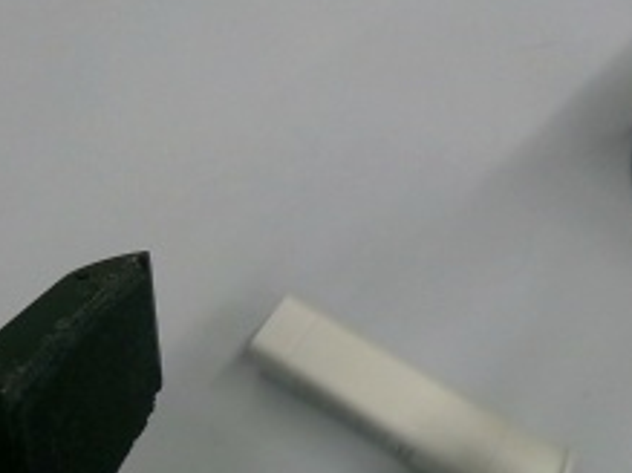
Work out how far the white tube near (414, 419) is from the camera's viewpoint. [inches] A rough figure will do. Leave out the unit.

6

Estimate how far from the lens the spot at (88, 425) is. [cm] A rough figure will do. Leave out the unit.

7

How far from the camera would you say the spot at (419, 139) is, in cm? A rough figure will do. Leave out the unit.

23

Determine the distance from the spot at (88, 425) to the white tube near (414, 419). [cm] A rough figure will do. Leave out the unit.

10

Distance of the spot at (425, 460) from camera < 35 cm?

Yes

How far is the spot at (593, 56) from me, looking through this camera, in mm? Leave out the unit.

257

